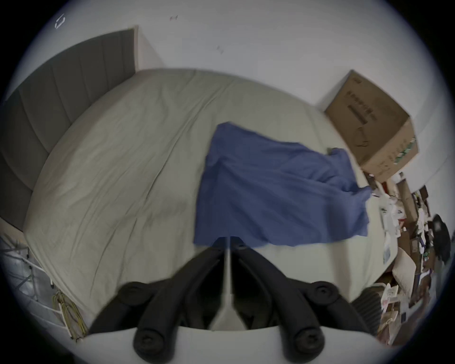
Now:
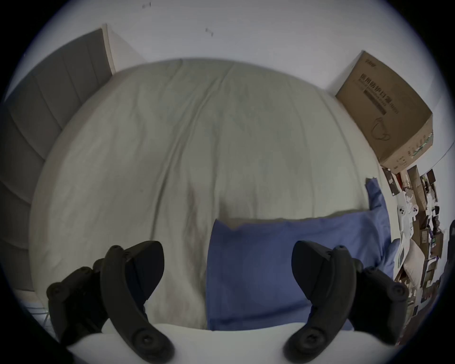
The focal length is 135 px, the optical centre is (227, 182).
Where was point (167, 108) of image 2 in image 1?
[183, 101]
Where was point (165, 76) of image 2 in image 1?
[182, 80]
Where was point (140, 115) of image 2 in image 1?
[164, 102]
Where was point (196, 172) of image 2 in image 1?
[199, 136]
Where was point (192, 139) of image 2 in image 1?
[199, 120]
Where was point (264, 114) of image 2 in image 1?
[251, 113]
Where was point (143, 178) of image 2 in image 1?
[164, 135]
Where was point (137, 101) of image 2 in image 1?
[161, 94]
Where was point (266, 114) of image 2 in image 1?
[253, 113]
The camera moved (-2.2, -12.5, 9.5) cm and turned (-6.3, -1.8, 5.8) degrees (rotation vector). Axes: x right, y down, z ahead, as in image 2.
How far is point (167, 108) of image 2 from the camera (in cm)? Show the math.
Match in image 1: (183, 101)
Lens distortion: too large to triangulate
Depth by eye ≈ 27.0 cm
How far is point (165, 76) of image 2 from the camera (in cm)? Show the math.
Match in image 1: (182, 80)
Lens distortion: too large to triangulate
Depth by eye ≈ 35.5 cm
